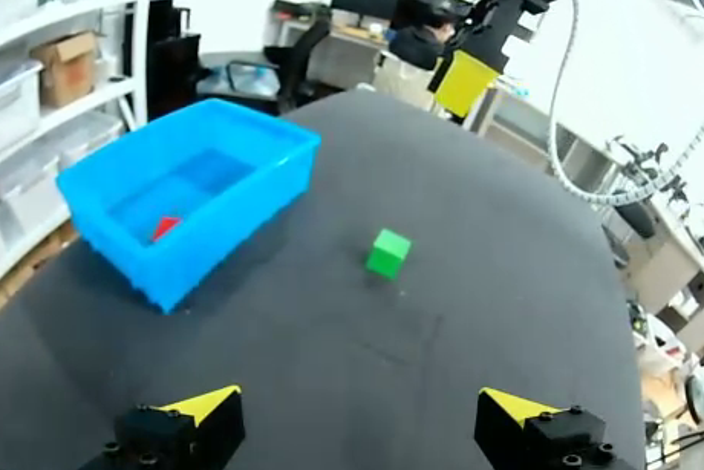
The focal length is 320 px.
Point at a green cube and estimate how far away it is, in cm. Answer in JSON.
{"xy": [387, 251], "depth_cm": 29.0}
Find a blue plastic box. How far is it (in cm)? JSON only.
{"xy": [231, 238], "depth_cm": 26.5}
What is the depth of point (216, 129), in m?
0.352
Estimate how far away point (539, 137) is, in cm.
229.3
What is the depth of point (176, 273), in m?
0.210
